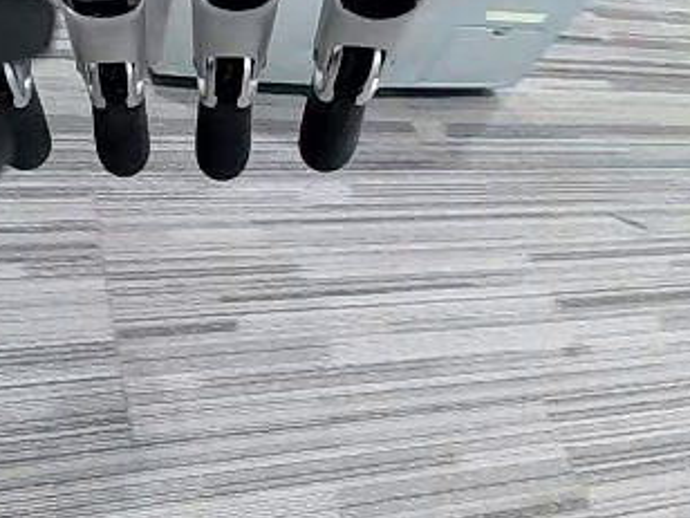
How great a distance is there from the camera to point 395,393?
771 mm

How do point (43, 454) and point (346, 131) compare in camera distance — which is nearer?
point (346, 131)

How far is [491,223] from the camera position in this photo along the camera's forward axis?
981 millimetres

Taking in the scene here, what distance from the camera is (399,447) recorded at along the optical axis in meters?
0.738

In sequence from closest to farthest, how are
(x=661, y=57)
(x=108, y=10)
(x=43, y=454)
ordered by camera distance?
1. (x=108, y=10)
2. (x=43, y=454)
3. (x=661, y=57)

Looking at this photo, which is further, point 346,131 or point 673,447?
point 673,447

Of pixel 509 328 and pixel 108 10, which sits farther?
pixel 509 328

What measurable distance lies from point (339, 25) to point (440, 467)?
65.3 cm

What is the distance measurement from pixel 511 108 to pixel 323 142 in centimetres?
98.6

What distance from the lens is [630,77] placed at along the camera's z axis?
1.299 meters

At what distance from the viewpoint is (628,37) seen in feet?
4.482

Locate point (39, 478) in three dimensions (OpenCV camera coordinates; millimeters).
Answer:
(-256, 187, 551)

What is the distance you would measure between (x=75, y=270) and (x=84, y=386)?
0.422 ft

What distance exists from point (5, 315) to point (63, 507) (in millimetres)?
193

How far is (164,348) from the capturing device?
67.5 centimetres

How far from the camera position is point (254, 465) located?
652 millimetres

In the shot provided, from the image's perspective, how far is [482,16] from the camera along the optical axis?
0.946m

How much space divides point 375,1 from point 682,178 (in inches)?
45.79

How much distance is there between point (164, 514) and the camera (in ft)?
1.926

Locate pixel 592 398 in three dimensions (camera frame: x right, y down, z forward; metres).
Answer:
(0.269, 0.159, 0.887)

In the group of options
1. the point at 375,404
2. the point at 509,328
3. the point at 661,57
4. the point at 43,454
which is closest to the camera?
the point at 43,454

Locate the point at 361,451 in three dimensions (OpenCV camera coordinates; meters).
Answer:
(0.016, 0.191, 0.714)

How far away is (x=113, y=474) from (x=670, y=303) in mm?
761
